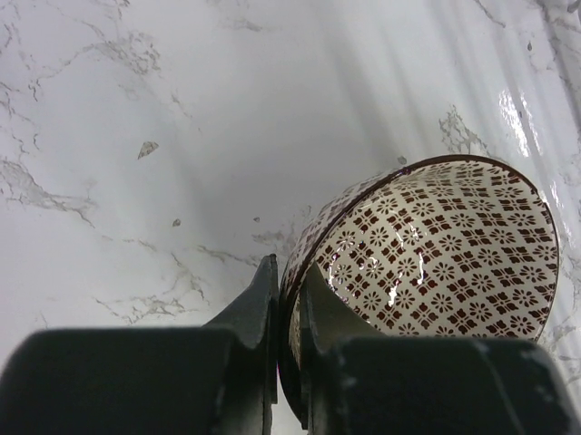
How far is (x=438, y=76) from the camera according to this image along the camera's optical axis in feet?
0.576

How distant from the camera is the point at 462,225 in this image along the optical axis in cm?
15.8

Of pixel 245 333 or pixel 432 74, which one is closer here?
pixel 245 333

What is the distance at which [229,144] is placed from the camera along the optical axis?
6.80 inches

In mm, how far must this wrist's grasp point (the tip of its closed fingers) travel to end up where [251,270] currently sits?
42

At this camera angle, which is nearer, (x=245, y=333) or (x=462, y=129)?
(x=245, y=333)

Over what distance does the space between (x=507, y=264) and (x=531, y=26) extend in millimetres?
120

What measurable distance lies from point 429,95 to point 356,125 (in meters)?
0.040

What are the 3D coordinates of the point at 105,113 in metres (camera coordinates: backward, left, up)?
(-0.166, 0.089, 0.049)

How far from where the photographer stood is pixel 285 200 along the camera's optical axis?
0.590 feet

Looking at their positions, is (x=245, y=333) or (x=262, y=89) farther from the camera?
(x=262, y=89)

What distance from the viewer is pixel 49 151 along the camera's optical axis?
0.546ft

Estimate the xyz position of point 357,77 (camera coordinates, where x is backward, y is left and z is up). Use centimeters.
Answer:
(-17.3, -3.0, 6.9)

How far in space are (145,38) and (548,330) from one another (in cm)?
26.6

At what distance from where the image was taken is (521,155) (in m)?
0.186

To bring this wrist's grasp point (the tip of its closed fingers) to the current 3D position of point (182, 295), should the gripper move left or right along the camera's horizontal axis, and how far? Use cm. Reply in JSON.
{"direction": "left", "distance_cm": 5.7}

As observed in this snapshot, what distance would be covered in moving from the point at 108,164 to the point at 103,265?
0.050m

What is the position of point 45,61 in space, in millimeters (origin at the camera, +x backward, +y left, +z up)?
(-160, 114, 72)

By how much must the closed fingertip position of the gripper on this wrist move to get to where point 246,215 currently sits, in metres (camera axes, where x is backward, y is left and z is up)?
(-0.030, 0.023, 0.020)

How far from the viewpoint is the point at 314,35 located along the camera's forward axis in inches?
6.60

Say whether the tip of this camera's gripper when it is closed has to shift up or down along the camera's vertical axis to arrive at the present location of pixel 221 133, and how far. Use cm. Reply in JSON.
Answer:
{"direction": "up", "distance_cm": 6.0}

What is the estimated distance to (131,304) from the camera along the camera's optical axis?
0.598 ft

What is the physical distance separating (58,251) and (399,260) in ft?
0.551

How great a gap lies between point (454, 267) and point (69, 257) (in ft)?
0.613

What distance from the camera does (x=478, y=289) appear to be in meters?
0.160
